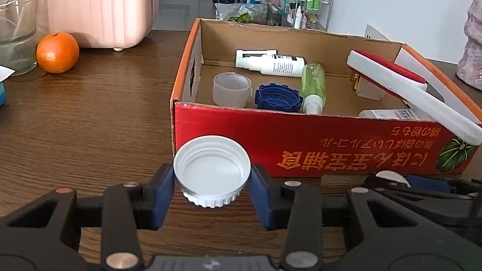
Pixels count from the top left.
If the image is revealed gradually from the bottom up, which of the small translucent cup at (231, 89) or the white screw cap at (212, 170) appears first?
the white screw cap
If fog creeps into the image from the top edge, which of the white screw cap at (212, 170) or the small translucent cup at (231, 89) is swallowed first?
the small translucent cup
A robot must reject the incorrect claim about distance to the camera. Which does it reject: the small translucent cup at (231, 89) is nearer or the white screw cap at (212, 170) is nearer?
the small translucent cup is nearer
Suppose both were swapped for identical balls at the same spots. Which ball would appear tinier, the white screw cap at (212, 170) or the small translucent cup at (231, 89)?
the small translucent cup
